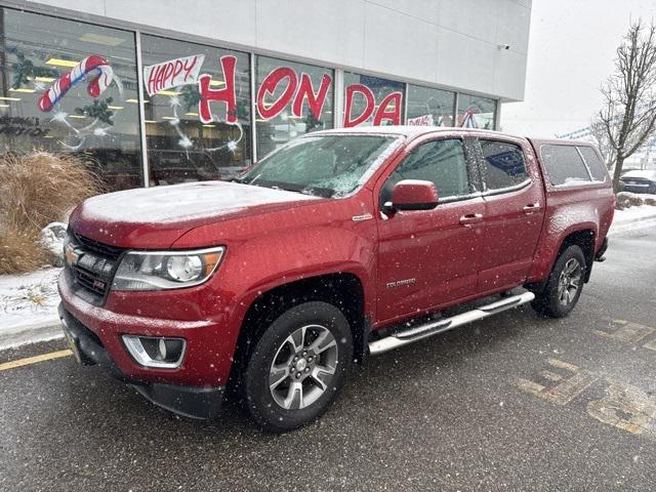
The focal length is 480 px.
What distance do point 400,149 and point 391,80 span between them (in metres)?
10.6

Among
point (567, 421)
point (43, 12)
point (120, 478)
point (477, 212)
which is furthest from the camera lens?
point (43, 12)

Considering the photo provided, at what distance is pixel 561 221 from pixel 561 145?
0.85 m

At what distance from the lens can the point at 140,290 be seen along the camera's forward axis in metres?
2.35

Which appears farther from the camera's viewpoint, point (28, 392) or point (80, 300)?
point (28, 392)

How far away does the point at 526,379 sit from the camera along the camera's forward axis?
3566 mm

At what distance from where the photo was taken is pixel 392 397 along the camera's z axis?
3.25 metres

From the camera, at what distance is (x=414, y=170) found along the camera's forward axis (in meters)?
3.38

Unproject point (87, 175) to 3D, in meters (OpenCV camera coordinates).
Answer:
(-3.56, -1.04, 7.12)

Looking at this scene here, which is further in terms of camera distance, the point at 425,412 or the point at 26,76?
the point at 26,76

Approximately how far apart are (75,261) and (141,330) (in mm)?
779

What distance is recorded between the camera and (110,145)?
8633 mm

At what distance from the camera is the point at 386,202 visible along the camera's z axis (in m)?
3.10

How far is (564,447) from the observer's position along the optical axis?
108 inches

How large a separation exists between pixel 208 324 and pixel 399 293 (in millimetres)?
1386

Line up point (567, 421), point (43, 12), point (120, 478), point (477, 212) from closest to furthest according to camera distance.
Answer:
point (120, 478), point (567, 421), point (477, 212), point (43, 12)

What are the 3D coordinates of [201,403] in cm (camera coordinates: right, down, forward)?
(-64, 79, 242)

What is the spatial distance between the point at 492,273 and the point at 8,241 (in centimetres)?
515

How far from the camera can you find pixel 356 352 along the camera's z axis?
10.4 feet

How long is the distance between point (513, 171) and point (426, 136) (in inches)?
44.3

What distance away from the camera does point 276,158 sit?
404 centimetres

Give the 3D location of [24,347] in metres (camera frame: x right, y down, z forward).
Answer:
(-2.45, 0.82, 3.88)

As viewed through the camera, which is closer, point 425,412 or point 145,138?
point 425,412
